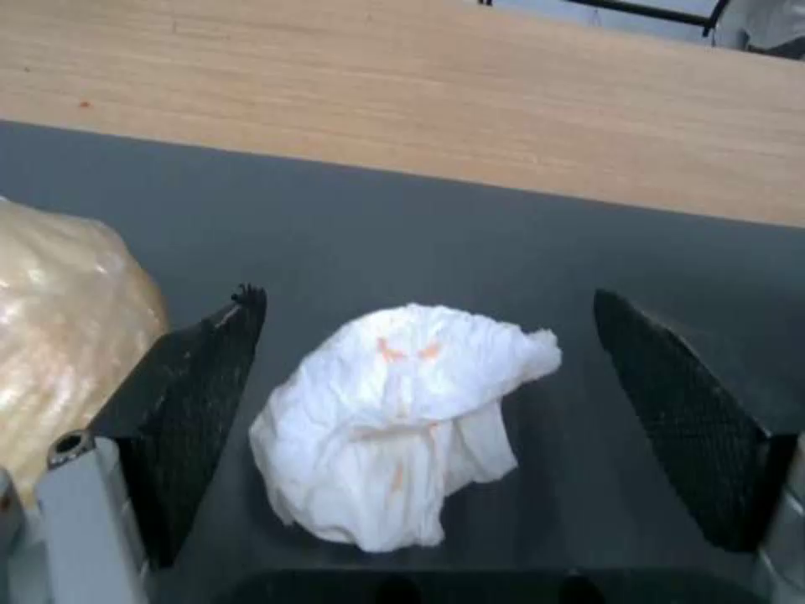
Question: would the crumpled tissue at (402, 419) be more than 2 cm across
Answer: yes

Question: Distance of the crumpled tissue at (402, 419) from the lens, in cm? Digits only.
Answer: 10.3

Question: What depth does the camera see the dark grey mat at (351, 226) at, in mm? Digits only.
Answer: 190

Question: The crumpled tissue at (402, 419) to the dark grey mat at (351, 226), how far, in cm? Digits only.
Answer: 10.2

